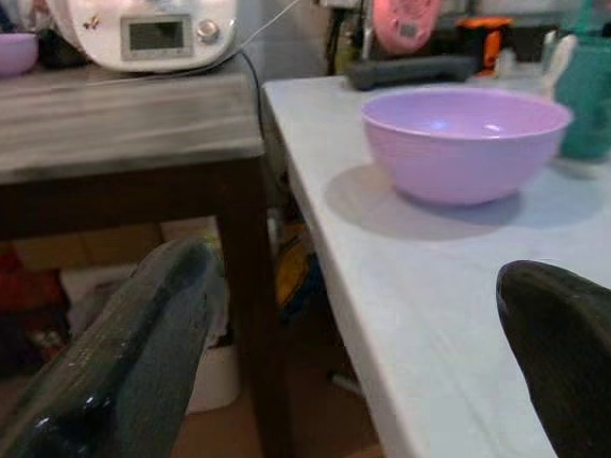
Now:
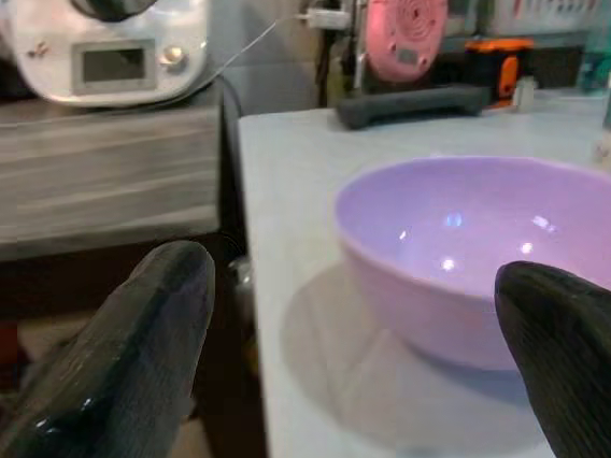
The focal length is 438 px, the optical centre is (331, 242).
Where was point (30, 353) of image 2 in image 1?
[71, 295]
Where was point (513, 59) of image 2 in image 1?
[497, 34]
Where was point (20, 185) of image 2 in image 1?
[102, 124]
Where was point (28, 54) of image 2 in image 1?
[84, 25]
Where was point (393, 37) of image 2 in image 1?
[396, 14]
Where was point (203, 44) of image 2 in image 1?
[232, 20]
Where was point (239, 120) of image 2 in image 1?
[263, 85]
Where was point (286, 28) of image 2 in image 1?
[300, 8]
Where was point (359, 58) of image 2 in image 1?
[367, 32]
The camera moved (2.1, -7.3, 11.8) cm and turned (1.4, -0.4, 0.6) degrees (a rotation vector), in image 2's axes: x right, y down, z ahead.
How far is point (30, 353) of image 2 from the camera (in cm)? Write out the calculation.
Same point in image 1: (71, 295)
Lens distortion: small
Without the rotation = (71, 295) rotated by (-1.4, 0.4, -0.6) degrees = (75, 308)
Parallax in x = 75 − 30 = 45 px
Pixels from centre = 75 − 331 = -256 px
Depth = (focal length × move right − pixels from centre × move ahead) / parallax = (438 × 2.1 − (-256) × 11.8) / 45 = (919.8 − (-3020.8)) / 45 = 3940.6 / 45 = 87.6 cm
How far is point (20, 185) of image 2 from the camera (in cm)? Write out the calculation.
Same point in image 1: (102, 124)
Lens distortion: small
Without the rotation = (102, 124) rotated by (-1.4, 0.4, -0.6) degrees = (106, 138)
Parallax in x = 106 − 20 = 86 px
Pixels from centre = 106 − 331 = -225 px
Depth = (focal length × move right − pixels from centre × move ahead) / parallax = (438 × 2.1 − (-225) × 11.8) / 86 = (919.8 − (-2655)) / 86 = 3574.8 / 86 = 41.6 cm
